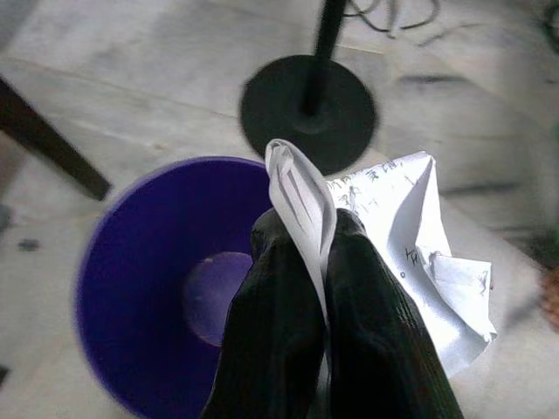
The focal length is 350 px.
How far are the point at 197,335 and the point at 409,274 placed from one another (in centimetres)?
53.6

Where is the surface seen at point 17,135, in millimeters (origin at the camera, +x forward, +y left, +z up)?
(435, 330, 89)

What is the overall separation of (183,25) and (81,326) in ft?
2.37

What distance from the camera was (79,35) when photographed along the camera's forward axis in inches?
30.53

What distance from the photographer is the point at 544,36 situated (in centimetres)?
88.6

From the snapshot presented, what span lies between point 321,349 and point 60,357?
67.5 centimetres

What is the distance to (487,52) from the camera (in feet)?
2.82

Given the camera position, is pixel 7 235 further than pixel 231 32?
No

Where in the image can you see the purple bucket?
[149, 289]

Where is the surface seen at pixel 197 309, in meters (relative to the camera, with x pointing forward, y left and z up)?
(0.602, 0.143, -0.177)

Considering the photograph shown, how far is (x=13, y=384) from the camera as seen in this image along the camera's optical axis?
560mm

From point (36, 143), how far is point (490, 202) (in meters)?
0.87

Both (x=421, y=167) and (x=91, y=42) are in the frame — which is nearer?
(x=421, y=167)

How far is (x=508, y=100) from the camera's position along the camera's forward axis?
0.84 m

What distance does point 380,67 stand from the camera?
811 millimetres

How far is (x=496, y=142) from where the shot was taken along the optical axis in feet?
2.70

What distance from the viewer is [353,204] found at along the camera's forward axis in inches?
4.52

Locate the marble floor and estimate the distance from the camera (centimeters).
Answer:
(132, 105), 72.1 centimeters

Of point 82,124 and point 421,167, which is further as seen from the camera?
point 82,124
